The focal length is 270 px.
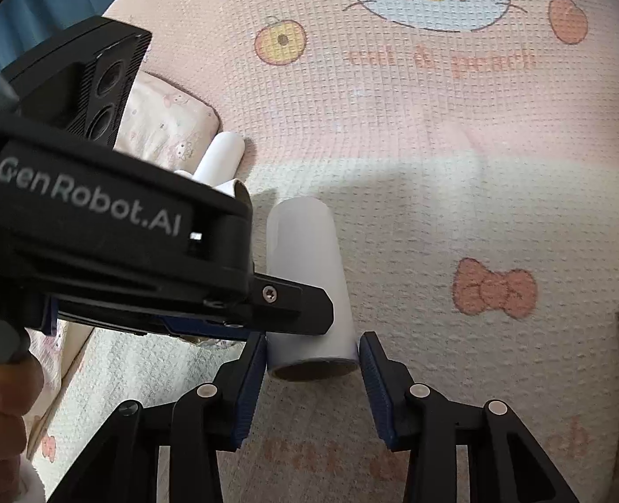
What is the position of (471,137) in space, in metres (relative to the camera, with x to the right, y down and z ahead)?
(0.141, -0.102, 0.194)

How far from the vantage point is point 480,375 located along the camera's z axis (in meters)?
0.09

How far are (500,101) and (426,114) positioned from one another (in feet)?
0.33

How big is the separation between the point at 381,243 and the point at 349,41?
24.2 cm

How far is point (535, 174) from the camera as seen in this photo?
0.15 m

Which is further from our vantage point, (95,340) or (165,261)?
(95,340)

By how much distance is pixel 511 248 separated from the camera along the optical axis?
0.396 ft

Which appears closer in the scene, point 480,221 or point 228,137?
point 480,221

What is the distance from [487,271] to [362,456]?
109 millimetres

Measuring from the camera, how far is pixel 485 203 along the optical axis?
0.14 meters

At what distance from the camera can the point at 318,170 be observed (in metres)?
0.21

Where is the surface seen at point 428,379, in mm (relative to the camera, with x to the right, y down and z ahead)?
(50, 53, 98)

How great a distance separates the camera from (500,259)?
0.392 feet

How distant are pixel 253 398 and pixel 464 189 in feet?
0.56

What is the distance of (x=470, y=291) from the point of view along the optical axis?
116 mm

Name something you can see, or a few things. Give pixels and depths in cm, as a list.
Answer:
- pink cushion (161,123): 30.6 cm

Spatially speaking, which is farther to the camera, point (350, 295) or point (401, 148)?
point (401, 148)

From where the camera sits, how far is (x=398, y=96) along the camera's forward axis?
9.84 inches
